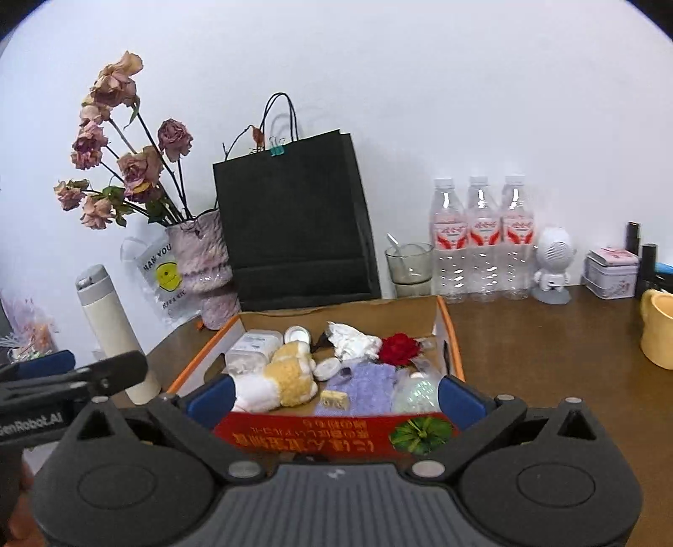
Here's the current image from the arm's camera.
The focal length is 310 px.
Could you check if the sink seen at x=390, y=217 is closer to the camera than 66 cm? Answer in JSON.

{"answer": null}

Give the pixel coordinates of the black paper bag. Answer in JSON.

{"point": [295, 223]}

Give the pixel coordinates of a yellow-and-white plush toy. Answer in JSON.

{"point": [286, 377]}

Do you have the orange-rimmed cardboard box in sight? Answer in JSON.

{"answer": true}

